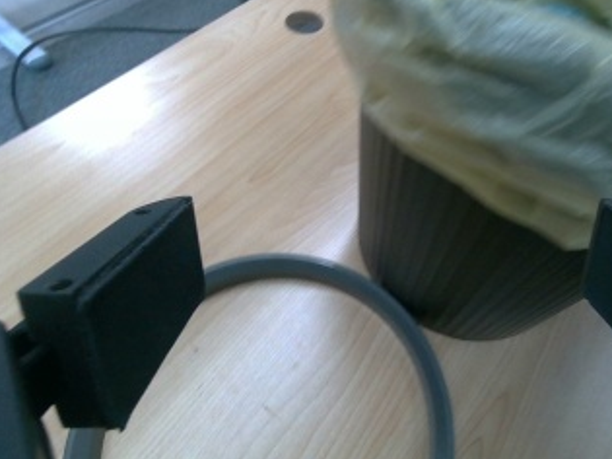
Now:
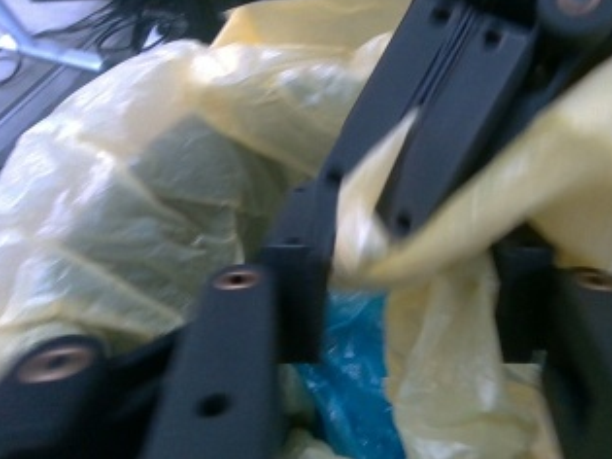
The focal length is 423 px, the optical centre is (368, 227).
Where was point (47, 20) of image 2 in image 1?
out of view
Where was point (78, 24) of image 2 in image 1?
out of view
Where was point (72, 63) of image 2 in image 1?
out of view
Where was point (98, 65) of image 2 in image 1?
out of view
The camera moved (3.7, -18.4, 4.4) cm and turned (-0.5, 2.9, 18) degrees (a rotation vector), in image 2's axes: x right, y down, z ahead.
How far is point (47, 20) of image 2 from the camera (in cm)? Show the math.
In image 1: out of view, so can't triangulate
Estimated depth ≈ 173.4 cm
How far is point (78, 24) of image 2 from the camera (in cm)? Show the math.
In image 1: out of view, so can't triangulate
Estimated depth ≈ 171.1 cm
